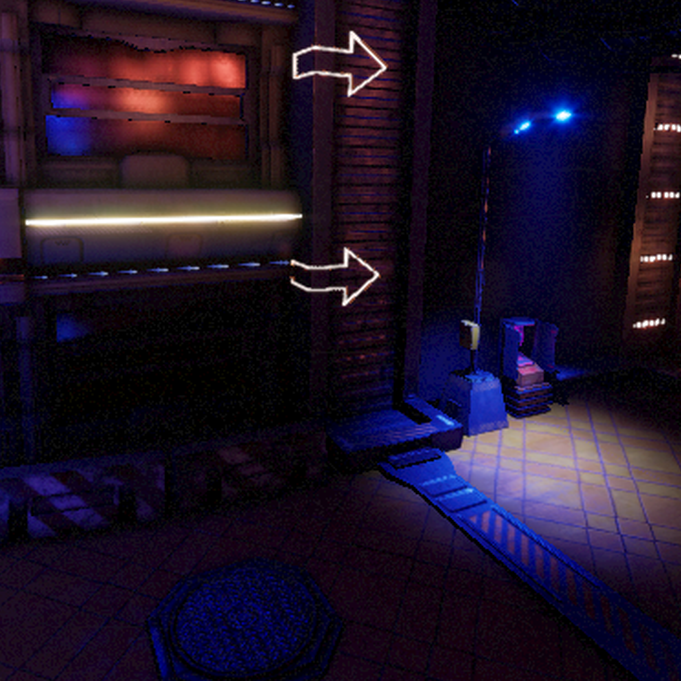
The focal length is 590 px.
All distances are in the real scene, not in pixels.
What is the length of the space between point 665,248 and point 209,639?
14357mm

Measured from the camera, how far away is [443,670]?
22.0 feet

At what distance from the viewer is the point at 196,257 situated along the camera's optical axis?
1018 cm

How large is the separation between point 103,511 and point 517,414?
26.7ft

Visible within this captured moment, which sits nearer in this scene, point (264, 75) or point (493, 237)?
point (264, 75)

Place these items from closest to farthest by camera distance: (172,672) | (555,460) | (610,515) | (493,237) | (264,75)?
(172,672) → (610,515) → (264,75) → (555,460) → (493,237)

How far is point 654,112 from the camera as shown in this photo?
13640mm

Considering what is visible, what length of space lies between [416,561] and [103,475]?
452 centimetres

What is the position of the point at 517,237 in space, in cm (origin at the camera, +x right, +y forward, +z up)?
(400, 1318, 243)

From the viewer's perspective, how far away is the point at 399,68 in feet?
34.3

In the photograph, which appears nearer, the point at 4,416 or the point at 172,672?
the point at 172,672

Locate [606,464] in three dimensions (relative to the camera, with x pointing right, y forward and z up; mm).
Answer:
(4752, 11022, -2100)

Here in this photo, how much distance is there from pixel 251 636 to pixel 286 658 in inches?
19.4

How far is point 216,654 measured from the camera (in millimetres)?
6643

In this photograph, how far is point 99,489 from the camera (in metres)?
8.69

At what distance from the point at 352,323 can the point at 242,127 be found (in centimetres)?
436

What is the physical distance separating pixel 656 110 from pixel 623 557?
1058 centimetres

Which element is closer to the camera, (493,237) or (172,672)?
(172,672)

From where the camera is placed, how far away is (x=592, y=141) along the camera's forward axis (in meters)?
13.5

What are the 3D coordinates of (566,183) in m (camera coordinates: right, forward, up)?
(5.29, 13.46, 3.75)

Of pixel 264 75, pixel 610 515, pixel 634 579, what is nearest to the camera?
pixel 634 579

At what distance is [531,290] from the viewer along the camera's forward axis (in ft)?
45.4

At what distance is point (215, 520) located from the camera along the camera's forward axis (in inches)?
355
